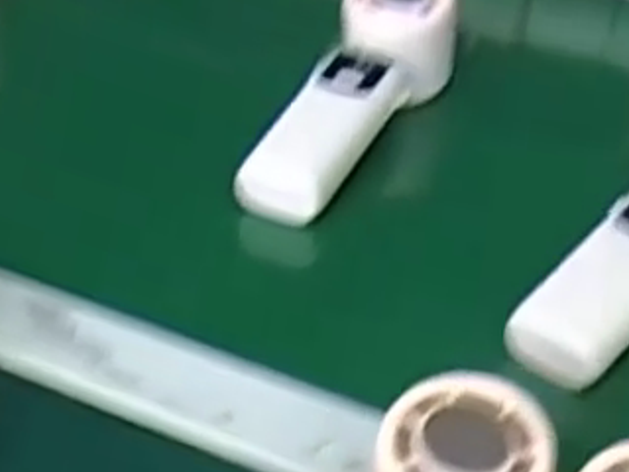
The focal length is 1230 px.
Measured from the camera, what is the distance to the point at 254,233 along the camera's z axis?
587 millimetres

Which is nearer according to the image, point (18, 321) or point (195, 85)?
point (18, 321)

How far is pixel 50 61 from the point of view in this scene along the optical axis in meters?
0.757

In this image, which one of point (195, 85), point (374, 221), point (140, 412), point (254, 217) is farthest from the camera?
point (195, 85)

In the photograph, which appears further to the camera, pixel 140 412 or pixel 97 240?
pixel 97 240

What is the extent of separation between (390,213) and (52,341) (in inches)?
8.90

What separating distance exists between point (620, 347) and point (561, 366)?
30 millimetres

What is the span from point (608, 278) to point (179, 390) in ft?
0.583

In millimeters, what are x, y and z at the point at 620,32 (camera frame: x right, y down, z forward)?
(191, -127, 764)

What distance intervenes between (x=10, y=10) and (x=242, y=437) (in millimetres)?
391

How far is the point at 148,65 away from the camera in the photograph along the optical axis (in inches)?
31.57

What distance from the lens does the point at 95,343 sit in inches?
19.68

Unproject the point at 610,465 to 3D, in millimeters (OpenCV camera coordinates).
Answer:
(92, 72, 382)

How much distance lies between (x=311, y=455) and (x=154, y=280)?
34.8cm

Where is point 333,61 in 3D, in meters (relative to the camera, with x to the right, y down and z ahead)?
(0.009, -0.087, 0.615)

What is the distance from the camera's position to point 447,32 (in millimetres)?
636

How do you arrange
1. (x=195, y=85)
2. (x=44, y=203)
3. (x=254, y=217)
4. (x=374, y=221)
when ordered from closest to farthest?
(x=254, y=217)
(x=374, y=221)
(x=44, y=203)
(x=195, y=85)

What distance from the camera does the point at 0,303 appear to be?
0.515 metres

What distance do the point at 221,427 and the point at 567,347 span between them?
0.455 ft

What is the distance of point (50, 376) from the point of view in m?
0.475

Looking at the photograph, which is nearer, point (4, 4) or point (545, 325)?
point (545, 325)

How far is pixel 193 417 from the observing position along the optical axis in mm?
466

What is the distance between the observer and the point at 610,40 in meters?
0.768
